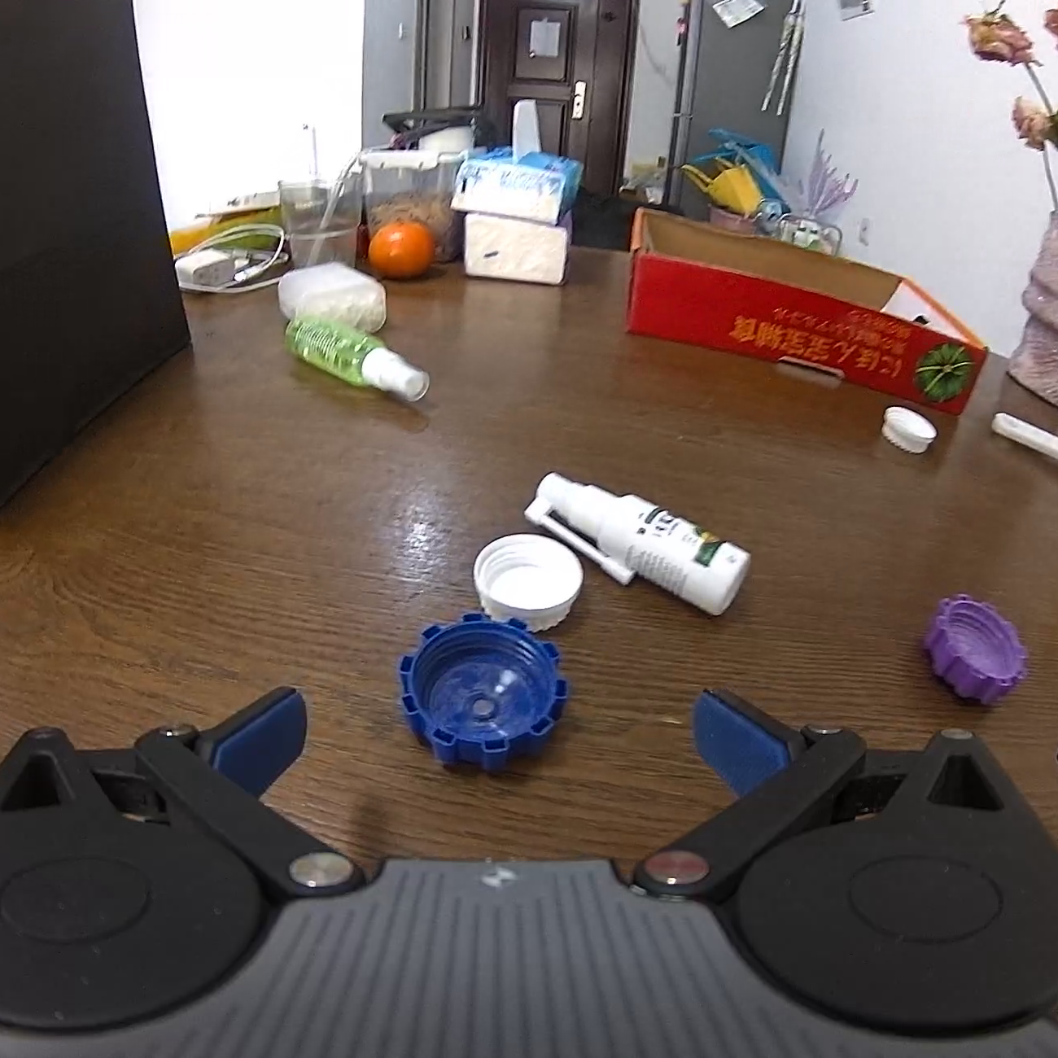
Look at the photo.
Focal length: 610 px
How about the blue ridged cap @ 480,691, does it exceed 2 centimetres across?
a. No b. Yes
b
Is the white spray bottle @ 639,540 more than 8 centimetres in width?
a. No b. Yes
a
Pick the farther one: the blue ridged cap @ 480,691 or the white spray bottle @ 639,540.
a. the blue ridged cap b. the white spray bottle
b
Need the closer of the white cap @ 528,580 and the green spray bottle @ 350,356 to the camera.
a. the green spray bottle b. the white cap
b
